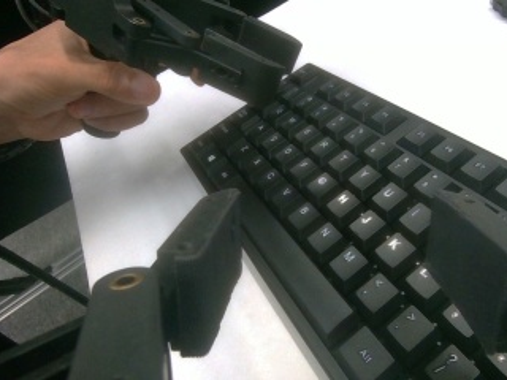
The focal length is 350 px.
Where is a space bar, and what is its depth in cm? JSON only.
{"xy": [328, 312], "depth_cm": 14.4}
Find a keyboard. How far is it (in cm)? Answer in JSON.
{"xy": [339, 165], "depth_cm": 19.5}
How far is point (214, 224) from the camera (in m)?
0.081
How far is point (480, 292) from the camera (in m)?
0.076
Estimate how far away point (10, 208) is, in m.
1.150
